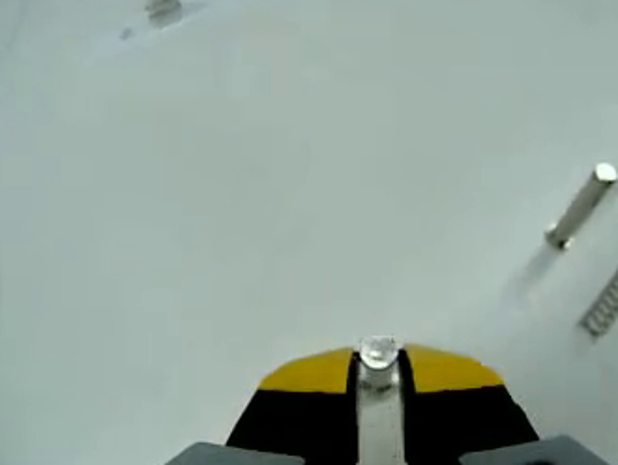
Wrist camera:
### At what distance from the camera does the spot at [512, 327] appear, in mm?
170 millimeters

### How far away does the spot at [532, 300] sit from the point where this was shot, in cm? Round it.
18 centimeters

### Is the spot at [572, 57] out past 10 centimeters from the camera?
yes

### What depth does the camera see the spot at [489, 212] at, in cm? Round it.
20 centimeters

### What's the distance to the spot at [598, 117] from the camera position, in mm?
235 millimeters

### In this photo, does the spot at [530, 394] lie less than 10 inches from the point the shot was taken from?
yes

